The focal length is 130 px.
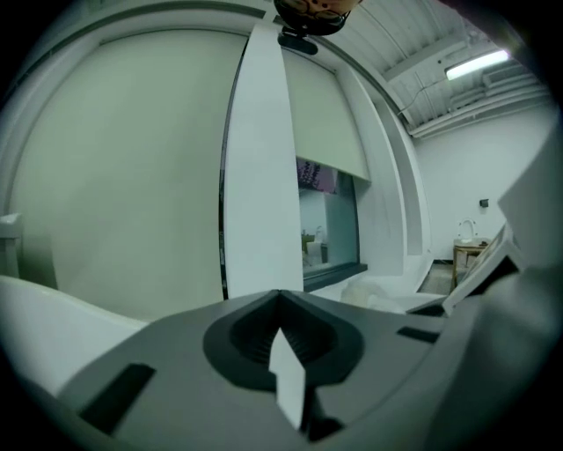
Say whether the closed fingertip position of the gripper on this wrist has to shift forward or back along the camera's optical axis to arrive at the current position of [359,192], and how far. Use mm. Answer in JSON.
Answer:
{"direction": "forward", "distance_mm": 859}

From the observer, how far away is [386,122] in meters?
1.33

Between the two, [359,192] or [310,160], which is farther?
[359,192]

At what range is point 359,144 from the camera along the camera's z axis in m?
0.87

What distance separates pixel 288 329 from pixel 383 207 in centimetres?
109.7

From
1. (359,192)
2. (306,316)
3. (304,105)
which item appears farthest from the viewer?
(359,192)

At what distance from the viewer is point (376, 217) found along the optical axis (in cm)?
89.7

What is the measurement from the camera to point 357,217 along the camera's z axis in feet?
3.33

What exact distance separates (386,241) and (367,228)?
0.18 meters

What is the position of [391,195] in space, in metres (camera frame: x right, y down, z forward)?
(0.805, -0.218, 0.806)

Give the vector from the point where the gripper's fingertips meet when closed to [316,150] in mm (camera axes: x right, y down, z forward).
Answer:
(179, -457, 543)

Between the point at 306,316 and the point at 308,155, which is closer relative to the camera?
the point at 306,316

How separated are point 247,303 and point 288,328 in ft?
0.13

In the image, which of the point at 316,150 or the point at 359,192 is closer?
the point at 316,150

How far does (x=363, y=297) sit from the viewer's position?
0.535ft

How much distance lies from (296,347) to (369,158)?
3.992 feet

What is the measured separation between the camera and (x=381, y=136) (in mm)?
779

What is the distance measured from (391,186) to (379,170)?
0.490ft

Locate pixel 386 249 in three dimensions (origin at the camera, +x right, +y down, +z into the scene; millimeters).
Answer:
(798, 191, 849)

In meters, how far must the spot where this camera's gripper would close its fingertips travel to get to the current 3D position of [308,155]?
0.67

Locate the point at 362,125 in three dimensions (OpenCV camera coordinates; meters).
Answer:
(0.672, -0.822, 0.847)

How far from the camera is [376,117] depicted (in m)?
0.76

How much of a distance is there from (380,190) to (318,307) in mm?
1111

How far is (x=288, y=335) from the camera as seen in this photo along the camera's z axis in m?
0.09

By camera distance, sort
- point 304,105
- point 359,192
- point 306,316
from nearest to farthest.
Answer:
point 306,316 < point 304,105 < point 359,192

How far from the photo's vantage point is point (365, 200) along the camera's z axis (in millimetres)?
943
